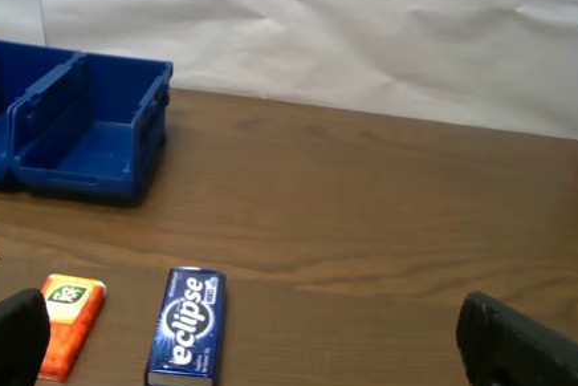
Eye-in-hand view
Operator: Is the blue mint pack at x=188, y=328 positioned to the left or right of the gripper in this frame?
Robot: left
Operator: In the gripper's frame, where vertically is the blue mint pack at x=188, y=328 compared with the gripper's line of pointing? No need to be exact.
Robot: 5 inches down
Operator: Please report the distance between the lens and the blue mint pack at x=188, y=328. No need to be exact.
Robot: 10 inches
